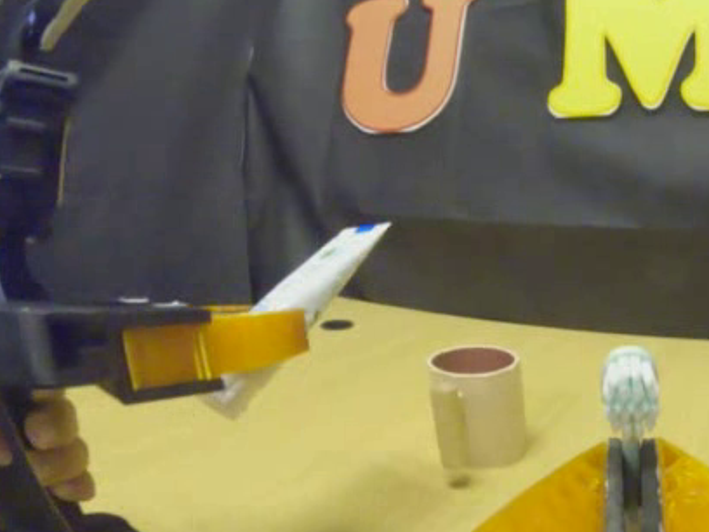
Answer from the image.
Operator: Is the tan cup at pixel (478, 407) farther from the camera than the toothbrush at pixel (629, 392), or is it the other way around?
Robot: The tan cup.
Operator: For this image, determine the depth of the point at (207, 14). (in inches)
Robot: 48.2 inches.
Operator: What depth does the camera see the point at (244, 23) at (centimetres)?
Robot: 127.2 centimetres.
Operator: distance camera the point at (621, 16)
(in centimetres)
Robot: 65.4 centimetres.
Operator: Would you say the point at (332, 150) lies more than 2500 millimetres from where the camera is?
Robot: No.
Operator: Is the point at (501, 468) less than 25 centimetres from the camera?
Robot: No.
